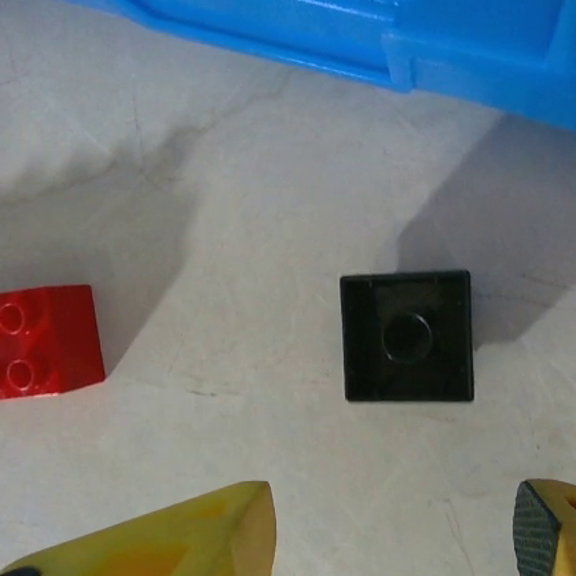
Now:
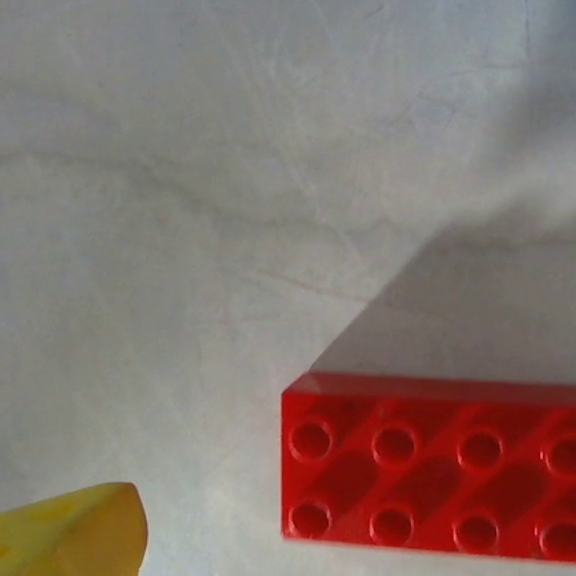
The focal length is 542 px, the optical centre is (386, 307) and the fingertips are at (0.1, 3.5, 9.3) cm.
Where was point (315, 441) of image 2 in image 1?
out of view
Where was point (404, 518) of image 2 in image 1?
out of view
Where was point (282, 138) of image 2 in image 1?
out of view
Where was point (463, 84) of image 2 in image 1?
out of view
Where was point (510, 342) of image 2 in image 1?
[42, 264]
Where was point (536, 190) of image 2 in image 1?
[36, 159]
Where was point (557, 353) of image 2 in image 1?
[70, 265]
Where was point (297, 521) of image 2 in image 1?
out of view
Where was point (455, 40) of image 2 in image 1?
out of view
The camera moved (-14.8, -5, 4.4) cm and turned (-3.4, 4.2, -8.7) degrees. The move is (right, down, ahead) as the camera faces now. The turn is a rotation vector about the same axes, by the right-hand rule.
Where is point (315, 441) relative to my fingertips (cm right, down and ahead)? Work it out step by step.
Same point in image 1: out of view, so can't triangulate
Depth: about 10.6 cm
Right of the camera = (x - centre x) * depth / focal length = (315 - 386) * 10.6 / 542 = -1.4 cm
Down from the camera = (y - centre y) * depth / focal length = (441 - 307) * 10.6 / 542 = 2.6 cm
From the fingertips = (right, down, depth) - fingertips = (-1.4, 2.6, 10.6) - (0.1, 3.5, 9.3) = (-1.5, -0.9, 1.3) cm
If I closed now, would that point be between the fingertips? no
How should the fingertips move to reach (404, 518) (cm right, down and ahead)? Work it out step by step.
Same point in image 1: out of view, so can't triangulate
Depth: about 10.6 cm
Right of the camera = (x - centre x) * depth / focal length = (404 - 386) * 10.6 / 542 = 0.4 cm
Down from the camera = (y - centre y) * depth / focal length = (518 - 307) * 10.6 / 542 = 4.1 cm
From the fingertips = (right, down, depth) - fingertips = (0.4, 4.1, 10.6) - (0.1, 3.5, 9.3) = (0.3, 0.6, 1.3) cm
If I closed now, would that point be between the fingertips? maybe
